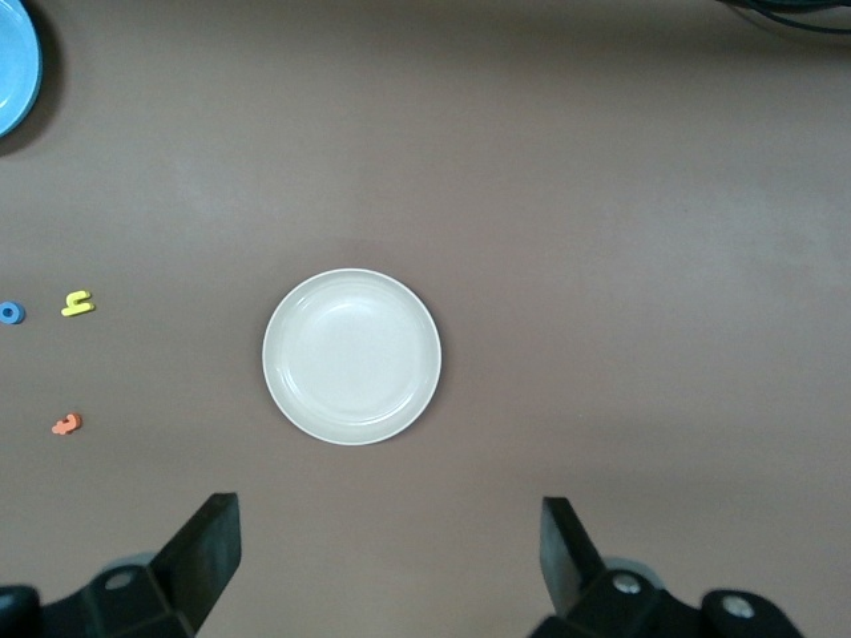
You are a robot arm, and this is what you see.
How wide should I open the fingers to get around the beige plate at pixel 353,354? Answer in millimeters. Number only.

201

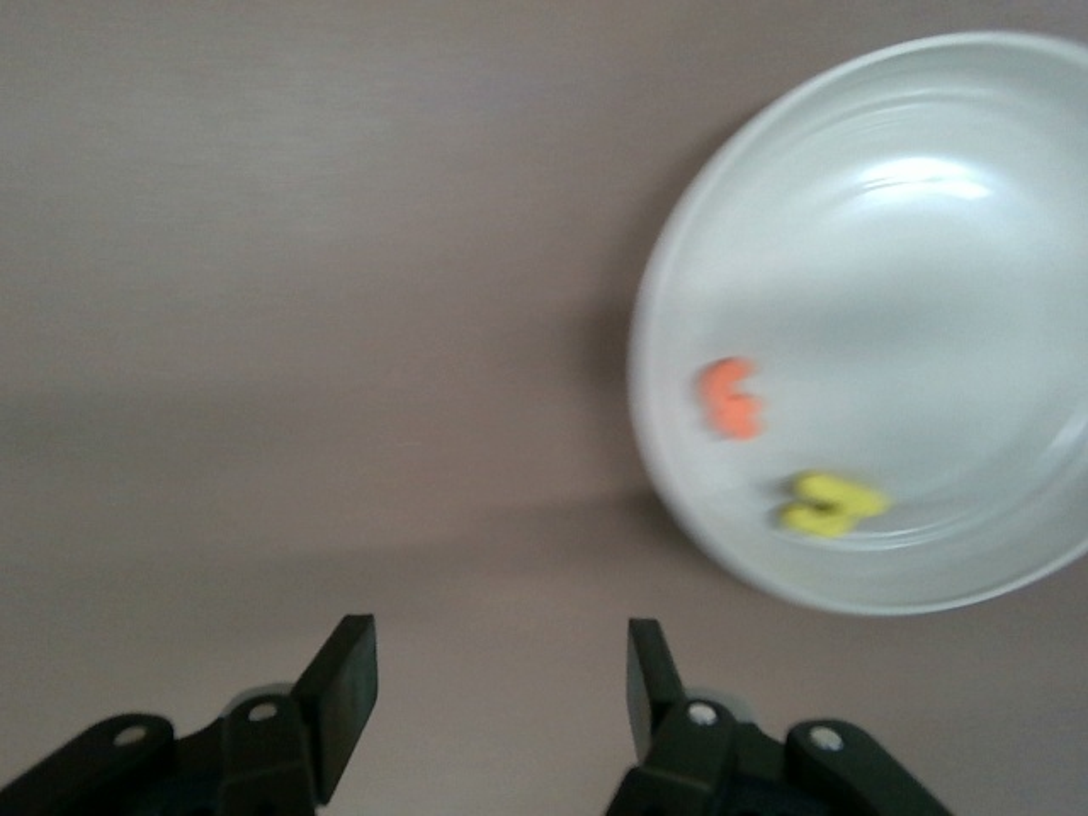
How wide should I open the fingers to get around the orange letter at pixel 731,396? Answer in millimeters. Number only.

21

